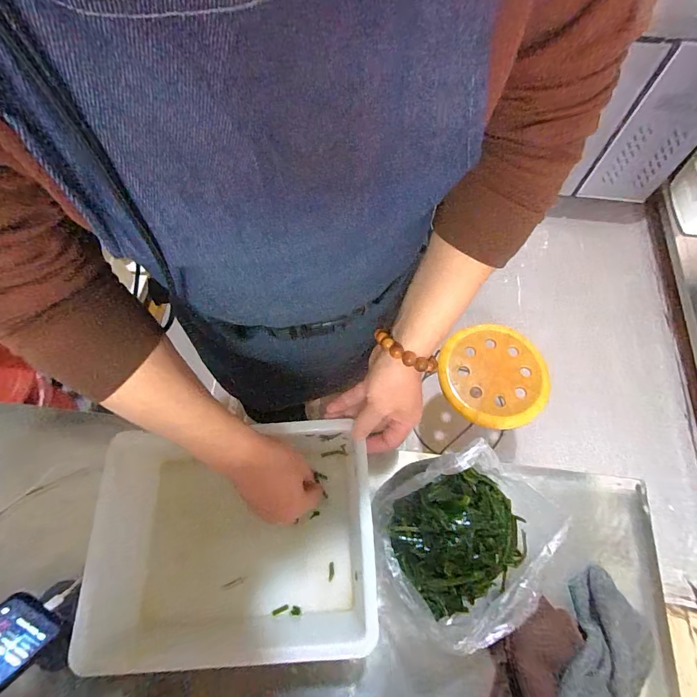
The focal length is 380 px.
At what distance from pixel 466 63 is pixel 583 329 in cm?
178.9

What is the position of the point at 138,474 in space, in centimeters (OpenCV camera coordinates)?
(-27.4, 16.4, 49.7)

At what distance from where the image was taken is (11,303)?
10.90 inches

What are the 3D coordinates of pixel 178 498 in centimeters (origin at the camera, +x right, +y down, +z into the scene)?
(-24.0, 21.2, 54.0)

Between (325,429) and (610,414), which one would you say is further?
(610,414)

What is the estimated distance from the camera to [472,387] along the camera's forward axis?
0.987 meters

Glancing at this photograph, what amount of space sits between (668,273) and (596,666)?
168.8 centimetres

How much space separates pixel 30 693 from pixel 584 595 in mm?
648

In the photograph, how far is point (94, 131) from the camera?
0.604ft

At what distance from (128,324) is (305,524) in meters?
0.348

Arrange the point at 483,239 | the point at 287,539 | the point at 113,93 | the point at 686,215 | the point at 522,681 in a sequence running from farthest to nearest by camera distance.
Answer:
the point at 686,215 → the point at 287,539 → the point at 522,681 → the point at 483,239 → the point at 113,93

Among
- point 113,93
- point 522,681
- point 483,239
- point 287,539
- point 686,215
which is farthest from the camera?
point 686,215

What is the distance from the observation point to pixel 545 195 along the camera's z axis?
33.0 cm

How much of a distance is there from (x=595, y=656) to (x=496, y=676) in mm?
110

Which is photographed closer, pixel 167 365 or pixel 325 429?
pixel 167 365

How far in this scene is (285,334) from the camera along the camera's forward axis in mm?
430

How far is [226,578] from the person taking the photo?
0.497 meters

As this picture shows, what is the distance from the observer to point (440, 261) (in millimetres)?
377

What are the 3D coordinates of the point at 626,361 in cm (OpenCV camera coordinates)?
(111.8, 5.4, 153.4)

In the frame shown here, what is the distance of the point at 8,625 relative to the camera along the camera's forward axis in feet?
1.309

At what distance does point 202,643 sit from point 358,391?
34.6cm

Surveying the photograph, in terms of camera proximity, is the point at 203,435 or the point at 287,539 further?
the point at 287,539

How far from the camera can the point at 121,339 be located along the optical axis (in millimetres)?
337
